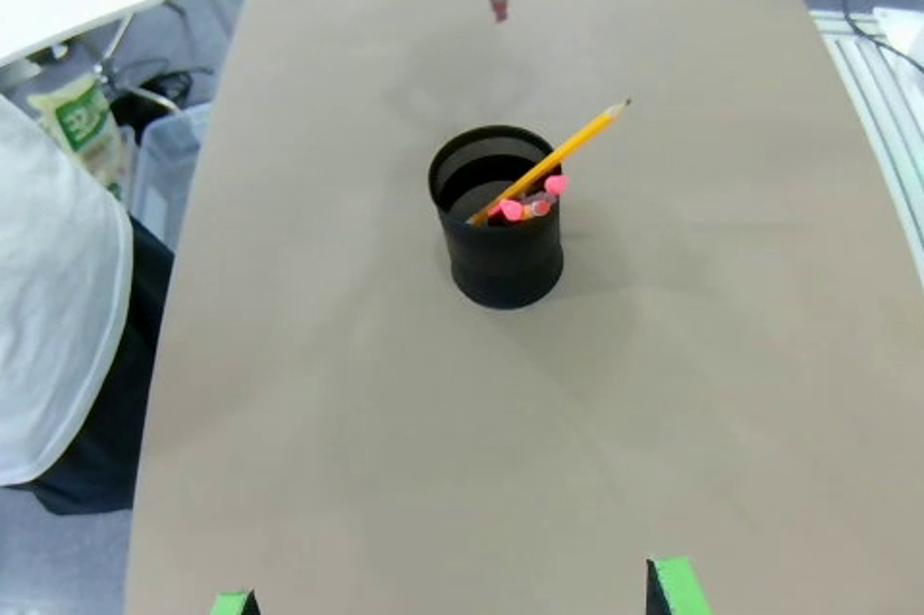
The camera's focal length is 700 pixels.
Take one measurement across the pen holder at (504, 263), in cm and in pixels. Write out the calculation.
True size ≈ 12.5 cm
Edge pixels: (484, 128), (509, 308)
Size in pixels = √((509 - 484)² + (308 - 128)²) = 182 px
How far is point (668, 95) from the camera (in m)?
0.542
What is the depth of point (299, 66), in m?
0.625
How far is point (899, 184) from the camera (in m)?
0.627
